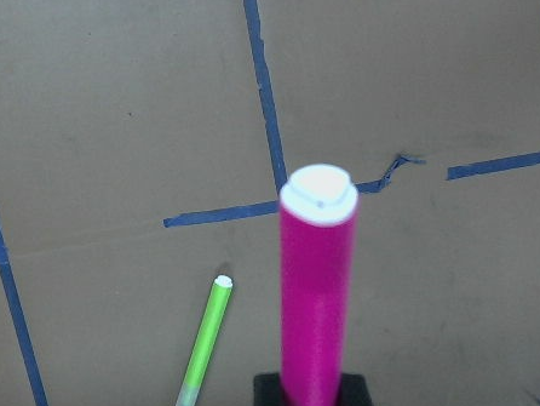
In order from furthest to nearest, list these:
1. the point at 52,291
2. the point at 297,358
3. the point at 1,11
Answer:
the point at 52,291 → the point at 1,11 → the point at 297,358

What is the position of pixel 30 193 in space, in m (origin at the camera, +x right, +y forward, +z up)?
(-0.194, 0.456, 0.008)

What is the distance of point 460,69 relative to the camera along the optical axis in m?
0.446

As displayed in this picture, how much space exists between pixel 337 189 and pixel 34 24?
0.401 metres

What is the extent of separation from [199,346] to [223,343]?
0.022 meters

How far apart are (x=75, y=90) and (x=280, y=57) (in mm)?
164

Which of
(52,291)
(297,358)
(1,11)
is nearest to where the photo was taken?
(297,358)

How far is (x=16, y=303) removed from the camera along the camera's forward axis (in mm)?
471

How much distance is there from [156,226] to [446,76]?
26.3cm

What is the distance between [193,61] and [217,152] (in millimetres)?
74

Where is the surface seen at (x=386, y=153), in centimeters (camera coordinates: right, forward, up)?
(9.5, 45.6, 4.0)

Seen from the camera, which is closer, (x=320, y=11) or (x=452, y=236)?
(x=320, y=11)

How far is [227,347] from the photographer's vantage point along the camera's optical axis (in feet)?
1.578

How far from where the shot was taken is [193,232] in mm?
464

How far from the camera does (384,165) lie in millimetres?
458

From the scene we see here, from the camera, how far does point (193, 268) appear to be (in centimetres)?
46.9

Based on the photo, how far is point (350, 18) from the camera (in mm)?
438

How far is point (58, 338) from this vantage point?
47.7 cm

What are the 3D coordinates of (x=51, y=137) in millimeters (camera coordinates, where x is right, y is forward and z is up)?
(-175, 449, 52)

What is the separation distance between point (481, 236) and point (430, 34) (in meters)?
0.171

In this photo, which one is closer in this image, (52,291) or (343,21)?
(343,21)

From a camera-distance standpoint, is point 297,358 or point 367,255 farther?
point 367,255

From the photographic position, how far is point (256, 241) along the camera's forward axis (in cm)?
46.6
